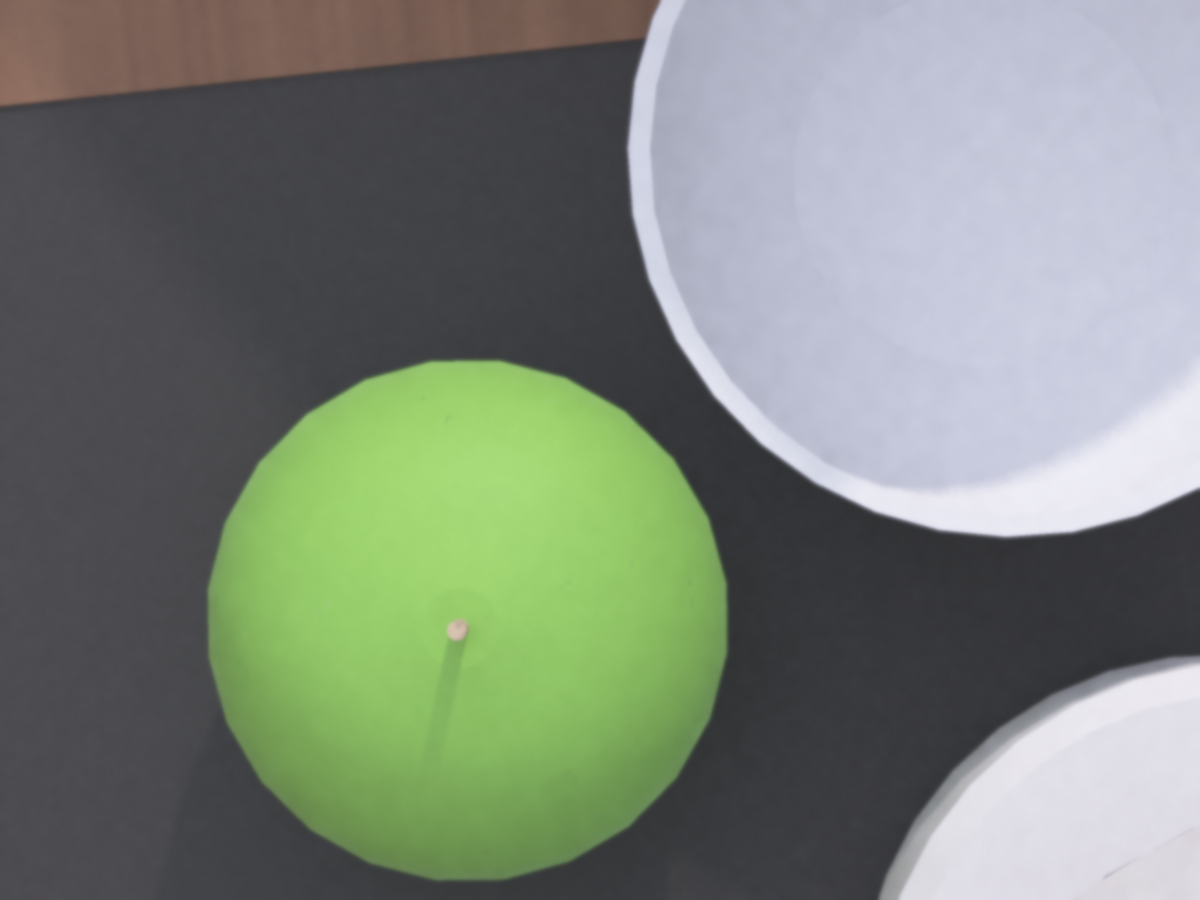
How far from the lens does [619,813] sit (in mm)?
531

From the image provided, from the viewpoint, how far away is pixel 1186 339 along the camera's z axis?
56.5 centimetres

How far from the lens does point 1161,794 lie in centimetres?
54.4

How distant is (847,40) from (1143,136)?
47 mm

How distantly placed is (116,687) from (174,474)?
0.034 meters

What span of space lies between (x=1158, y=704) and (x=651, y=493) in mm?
81

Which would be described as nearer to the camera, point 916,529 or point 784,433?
point 784,433

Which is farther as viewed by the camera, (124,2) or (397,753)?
(124,2)

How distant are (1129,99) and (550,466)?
4.61 inches

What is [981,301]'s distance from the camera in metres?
0.575

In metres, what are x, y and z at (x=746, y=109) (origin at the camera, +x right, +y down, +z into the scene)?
(0.022, -0.051, 0.567)

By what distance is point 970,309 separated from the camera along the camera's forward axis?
0.575 m

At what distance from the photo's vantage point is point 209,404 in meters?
0.580

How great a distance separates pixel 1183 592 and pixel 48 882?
0.585 feet

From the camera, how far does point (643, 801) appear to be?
0.535 metres

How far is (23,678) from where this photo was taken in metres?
0.579

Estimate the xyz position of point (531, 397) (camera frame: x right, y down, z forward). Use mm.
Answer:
(-10, -7, 529)

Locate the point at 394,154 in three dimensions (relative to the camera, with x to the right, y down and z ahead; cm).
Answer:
(-3.1, -4.5, 58.0)

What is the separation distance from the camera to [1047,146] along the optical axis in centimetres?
57.5

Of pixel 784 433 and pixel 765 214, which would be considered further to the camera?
pixel 765 214

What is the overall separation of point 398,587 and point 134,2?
0.118 metres
